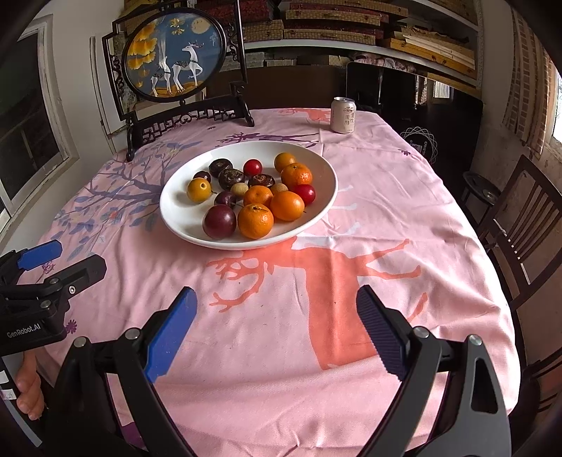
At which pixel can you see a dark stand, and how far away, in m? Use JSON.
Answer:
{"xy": [175, 57], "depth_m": 0.403}

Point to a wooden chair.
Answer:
(520, 224)

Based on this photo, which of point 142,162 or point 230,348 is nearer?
point 230,348

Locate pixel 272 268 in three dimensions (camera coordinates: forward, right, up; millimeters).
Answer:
(229, -6, -41)

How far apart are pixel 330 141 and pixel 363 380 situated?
45.4cm

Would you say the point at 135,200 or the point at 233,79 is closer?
the point at 135,200

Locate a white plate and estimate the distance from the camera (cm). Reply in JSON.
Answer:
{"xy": [175, 218], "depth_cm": 26.1}

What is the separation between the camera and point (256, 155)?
381 millimetres

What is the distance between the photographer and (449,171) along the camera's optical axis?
104.6 cm

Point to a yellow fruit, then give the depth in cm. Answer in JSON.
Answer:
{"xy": [199, 190], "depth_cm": 28.3}

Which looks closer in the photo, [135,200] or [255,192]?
[255,192]

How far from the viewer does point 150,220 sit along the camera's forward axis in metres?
0.29

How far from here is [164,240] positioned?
262 mm

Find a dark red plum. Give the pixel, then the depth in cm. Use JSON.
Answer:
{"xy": [219, 221], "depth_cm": 23.0}

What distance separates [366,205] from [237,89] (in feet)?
1.69

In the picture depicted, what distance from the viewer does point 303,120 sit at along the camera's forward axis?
0.58 meters

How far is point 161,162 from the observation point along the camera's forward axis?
43.7 centimetres

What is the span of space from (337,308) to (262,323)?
0.07 meters

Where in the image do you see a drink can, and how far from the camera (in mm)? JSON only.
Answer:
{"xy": [342, 115], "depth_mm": 462}

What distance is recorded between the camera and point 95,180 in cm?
42.3

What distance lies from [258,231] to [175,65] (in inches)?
22.14

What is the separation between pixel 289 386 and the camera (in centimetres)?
13.7

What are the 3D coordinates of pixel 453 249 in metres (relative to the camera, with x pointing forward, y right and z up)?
(0.215, 0.233, -0.026)
